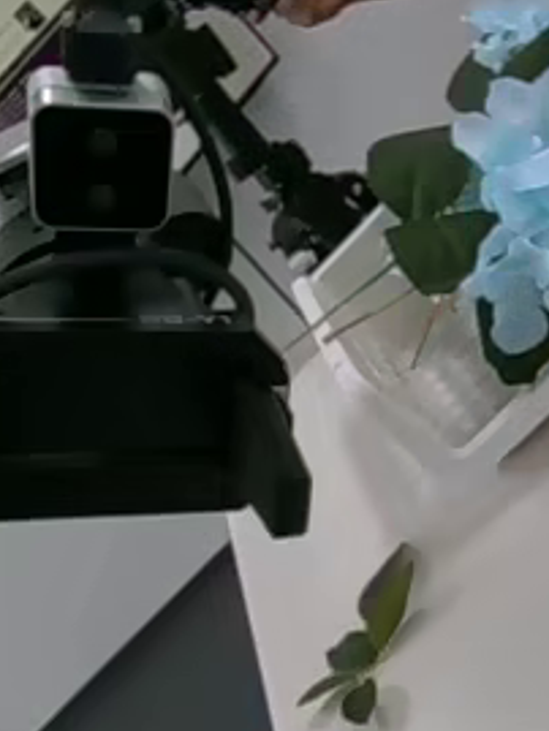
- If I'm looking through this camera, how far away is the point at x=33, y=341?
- about 33 centimeters
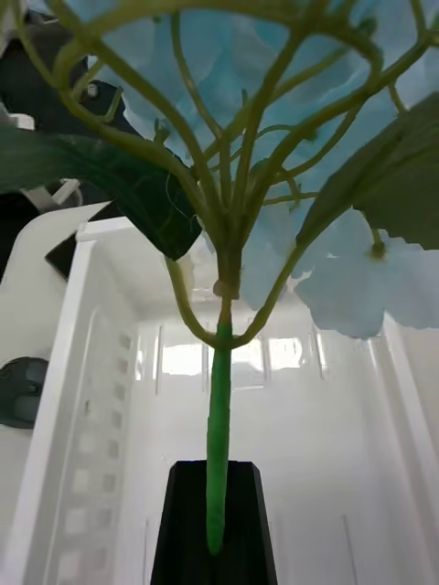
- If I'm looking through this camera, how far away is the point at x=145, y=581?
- about 27 centimeters
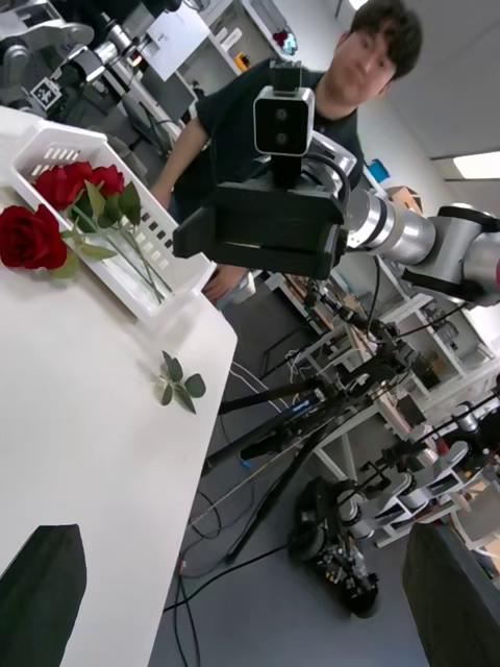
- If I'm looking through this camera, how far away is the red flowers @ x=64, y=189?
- about 68 centimeters
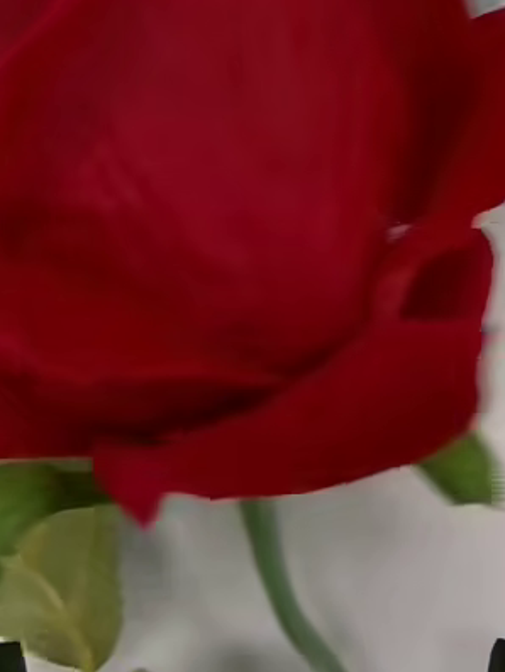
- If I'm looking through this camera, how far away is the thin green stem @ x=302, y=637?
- about 13 centimeters
